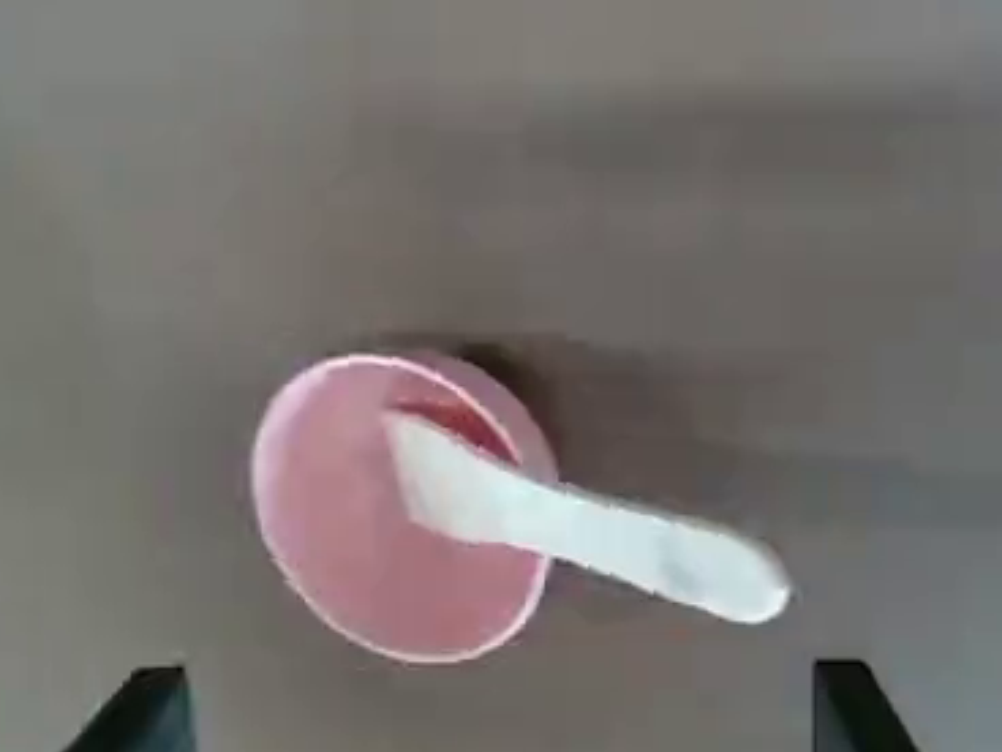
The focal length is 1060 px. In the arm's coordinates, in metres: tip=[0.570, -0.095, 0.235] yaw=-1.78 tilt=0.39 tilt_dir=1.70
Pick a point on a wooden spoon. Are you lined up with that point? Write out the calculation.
Wooden spoon: at (635, 538)
Going straight down, the gripper lands at: (790, 306)
Gap right in the picture ≈ -0.029 m
Gap up in the picture ≈ -0.053 m
Picture right, in the arm's axes = (cos(yaw), sin(yaw)) = (cos(-1.78), sin(-1.78)) = (-0.208, -0.978)
Picture up, in the arm's axes = (-sin(yaw), cos(yaw)) = (0.978, -0.208)
Move = gap right · picture right + gap up · picture up = -0.029 · (-0.208, -0.978) + (-0.053) · (0.978, -0.208) = (-0.046, 0.039) m
Target = tip + move = (0.570, -0.095) + (-0.046, 0.039) = (0.524, -0.056) m
Length of the move = √((-0.046)² + 0.039²) = 0.060 m
Lined up (within 0.02 m)? 0.060 ≥ 0.02, so no
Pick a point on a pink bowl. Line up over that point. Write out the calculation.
Pink bowl: at (398, 557)
Going straight down, the gripper lands at: (790, 306)
Gap right in the picture ≈ -0.146 m
Gap up in the picture ≈ -0.110 m
Picture right, in the arm's axes = (cos(yaw), sin(yaw)) = (cos(-1.78), sin(-1.78)) = (-0.208, -0.978)
Picture up, in the arm's axes = (-sin(yaw), cos(yaw)) = (0.978, -0.208)
Move = gap right · picture right + gap up · picture up = -0.146 · (-0.208, -0.978) + (-0.110) · (0.978, -0.208) = (-0.077, 0.166) m
Target = tip + move = (0.570, -0.095) + (-0.077, 0.166) = (0.493, 0.071) m
Length of the move = √((-0.077)² + 0.166²) = 0.183 m
Lined up before the move (within 0.02 m)? 0.183 ≥ 0.02, so no
